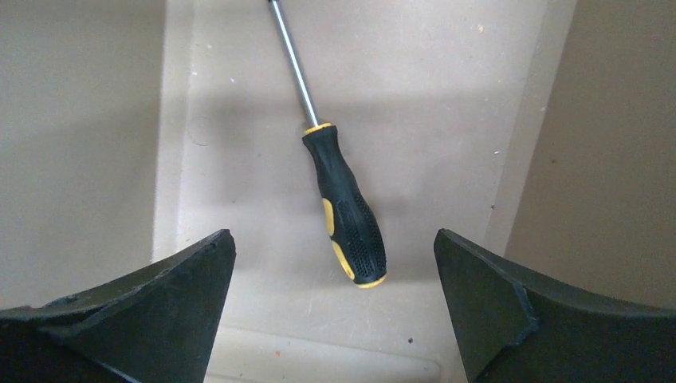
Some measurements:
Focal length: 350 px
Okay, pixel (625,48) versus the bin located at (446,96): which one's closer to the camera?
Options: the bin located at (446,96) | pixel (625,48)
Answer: pixel (625,48)
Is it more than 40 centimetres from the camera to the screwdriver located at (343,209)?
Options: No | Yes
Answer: No
